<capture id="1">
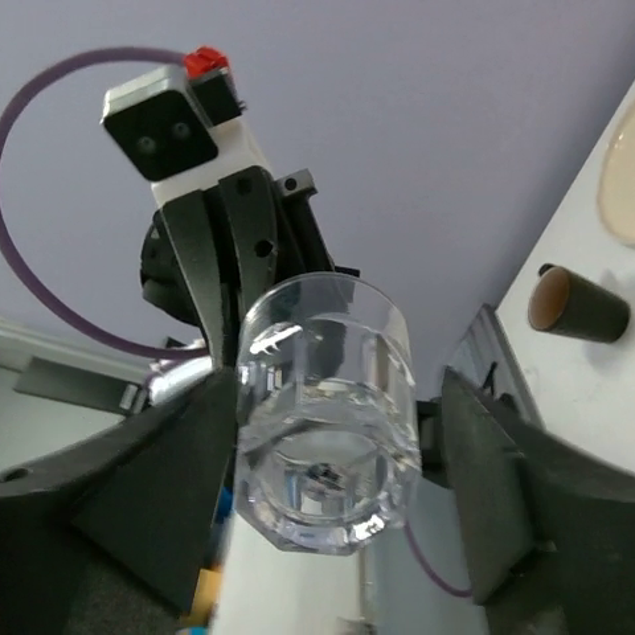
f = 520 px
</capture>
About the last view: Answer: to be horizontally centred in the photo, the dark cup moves left.
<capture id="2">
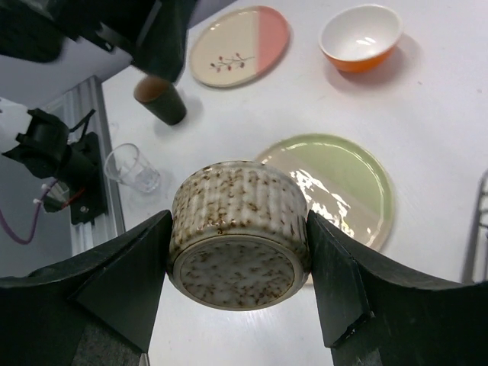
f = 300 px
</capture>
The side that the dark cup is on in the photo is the left.
